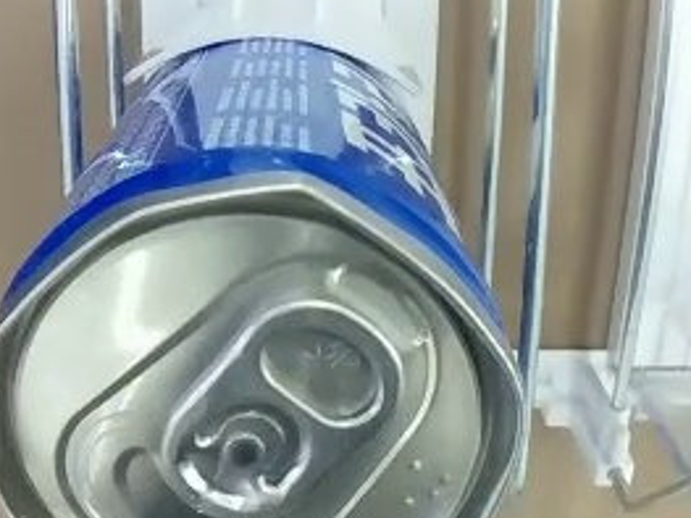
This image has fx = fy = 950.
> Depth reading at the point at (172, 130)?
3.6 in
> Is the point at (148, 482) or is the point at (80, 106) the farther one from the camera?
the point at (80, 106)
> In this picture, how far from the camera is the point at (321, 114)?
3.9 in
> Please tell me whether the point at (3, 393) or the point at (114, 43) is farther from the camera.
the point at (114, 43)
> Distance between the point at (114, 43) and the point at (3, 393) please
5.6 in
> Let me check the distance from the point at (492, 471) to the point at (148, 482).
1.3 in
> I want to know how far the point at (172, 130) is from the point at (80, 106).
5.2 in
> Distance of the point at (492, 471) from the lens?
3.4 in
